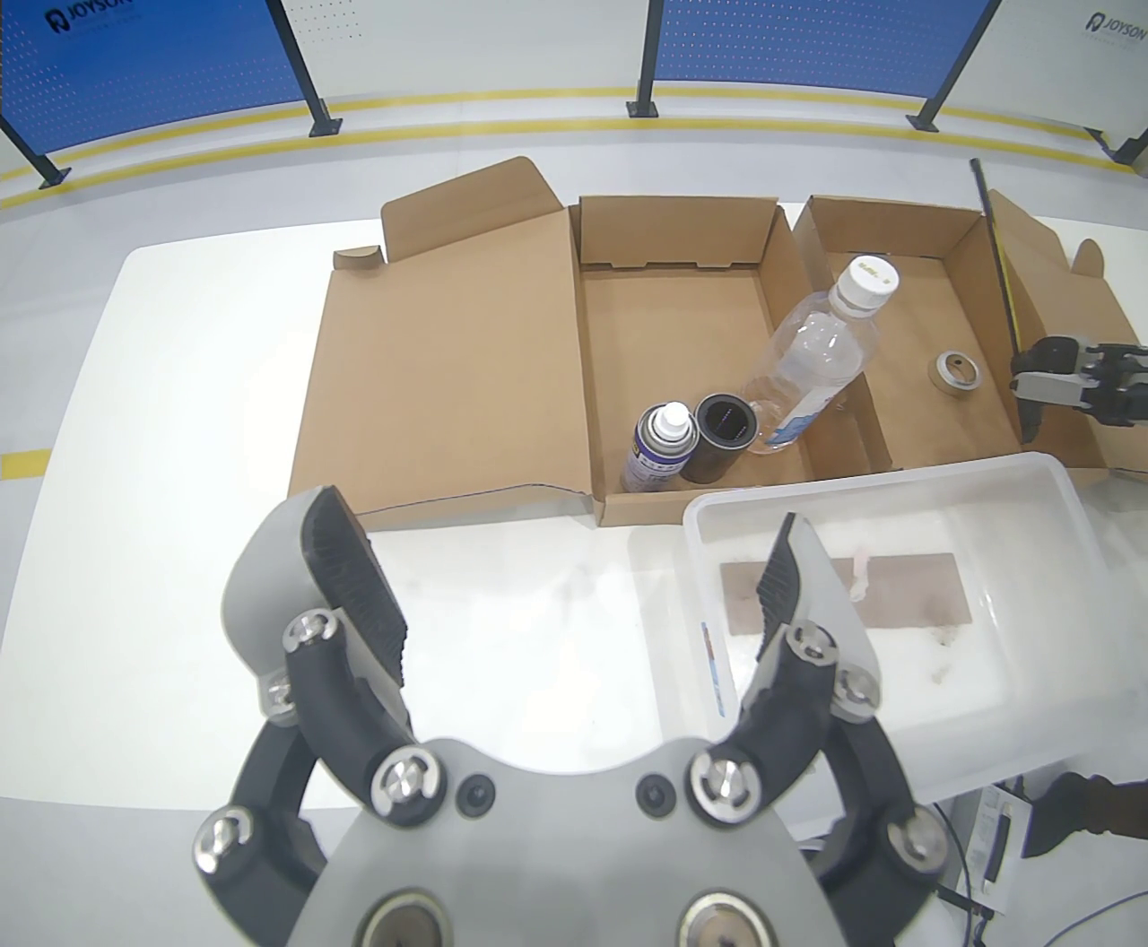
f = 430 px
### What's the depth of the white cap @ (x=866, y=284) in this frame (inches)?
9.2

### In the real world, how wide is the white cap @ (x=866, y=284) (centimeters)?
3.5

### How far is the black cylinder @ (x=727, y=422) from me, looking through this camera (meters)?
0.340

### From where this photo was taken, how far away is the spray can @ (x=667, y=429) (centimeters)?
28.9

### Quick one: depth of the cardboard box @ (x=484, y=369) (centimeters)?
37.6

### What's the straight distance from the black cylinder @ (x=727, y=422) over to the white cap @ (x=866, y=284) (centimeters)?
13.0

